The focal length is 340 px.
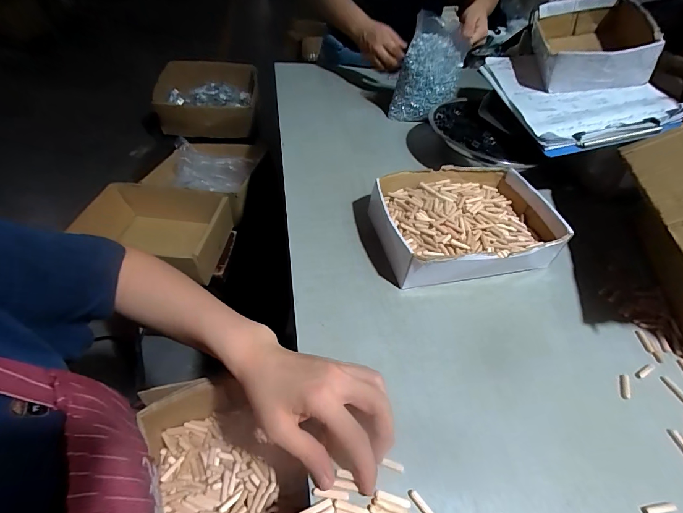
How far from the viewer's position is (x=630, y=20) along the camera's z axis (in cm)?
62.9

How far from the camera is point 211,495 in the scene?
367 millimetres

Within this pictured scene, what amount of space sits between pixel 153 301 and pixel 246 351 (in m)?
0.116

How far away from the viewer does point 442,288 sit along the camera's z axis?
0.462 meters

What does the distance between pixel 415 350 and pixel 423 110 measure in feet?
1.803

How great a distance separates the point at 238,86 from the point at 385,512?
3.885 feet

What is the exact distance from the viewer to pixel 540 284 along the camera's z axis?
47.5 cm

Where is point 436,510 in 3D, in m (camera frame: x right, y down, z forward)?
(0.079, 0.212, 0.299)

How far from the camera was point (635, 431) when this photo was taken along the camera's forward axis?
1.166 ft

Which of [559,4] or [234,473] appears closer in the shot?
[234,473]

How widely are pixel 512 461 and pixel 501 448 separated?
1.3cm

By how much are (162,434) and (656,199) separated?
66.8cm

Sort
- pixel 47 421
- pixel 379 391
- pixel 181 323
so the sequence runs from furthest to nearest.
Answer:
pixel 181 323 > pixel 379 391 > pixel 47 421

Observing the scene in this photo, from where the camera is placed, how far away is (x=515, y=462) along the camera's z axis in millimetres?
332

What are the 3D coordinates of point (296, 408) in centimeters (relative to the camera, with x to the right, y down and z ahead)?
(-3.8, 12.8, 29.7)

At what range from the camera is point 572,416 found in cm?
35.9

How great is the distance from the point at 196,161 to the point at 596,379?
3.277 ft

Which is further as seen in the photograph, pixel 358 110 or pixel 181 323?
pixel 358 110

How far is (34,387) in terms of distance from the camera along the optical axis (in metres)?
0.209

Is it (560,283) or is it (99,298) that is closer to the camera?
(99,298)

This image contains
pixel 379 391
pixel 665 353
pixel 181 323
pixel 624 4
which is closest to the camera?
pixel 379 391

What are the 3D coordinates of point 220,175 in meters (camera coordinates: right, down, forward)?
(-0.359, -0.242, 1.008)

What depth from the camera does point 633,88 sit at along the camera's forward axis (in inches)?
21.83
